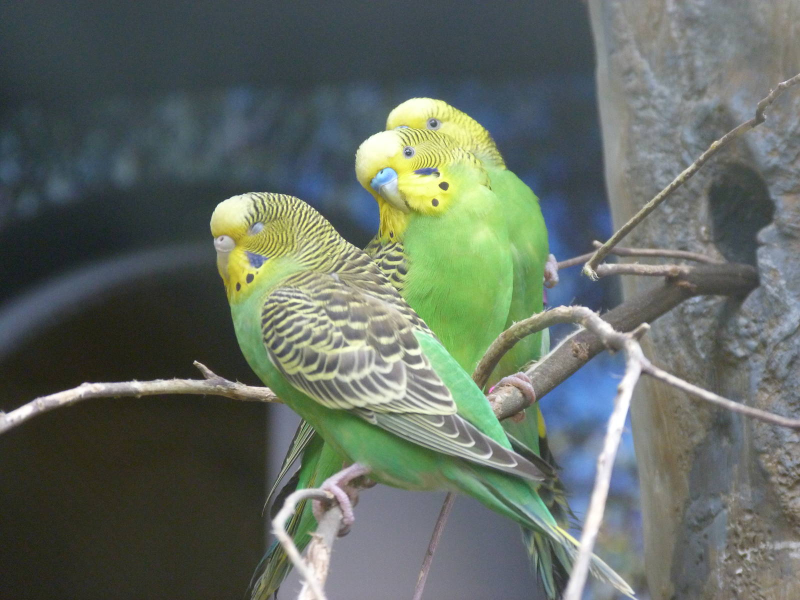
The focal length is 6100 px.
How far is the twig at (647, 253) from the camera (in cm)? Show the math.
Edge pixels: (594, 247), (718, 261)
True size ≈ 4.2 cm
Size in the image = √((718 − 594)² + (261 − 247)²) = 125 px
Depth = focal length × true size ÷ size in the image = 6100 × 4.2 ÷ 125 = 205.0 cm
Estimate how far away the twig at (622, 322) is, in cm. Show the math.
Edge pixels: (488, 398), (747, 265)
True size ≈ 9.8 cm
Size in the image = √((747 − 488)² + (398 − 265)²) = 291 px
Depth = focal length × true size ÷ size in the image = 6100 × 9.8 ÷ 291 = 205.4 cm
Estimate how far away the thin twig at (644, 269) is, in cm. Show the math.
Edge pixels: (597, 269), (690, 269)
True size ≈ 3.2 cm
Size in the image = 690 − 597 = 93 px
Depth = focal length × true size ÷ size in the image = 6100 × 3.2 ÷ 93 = 209.9 cm
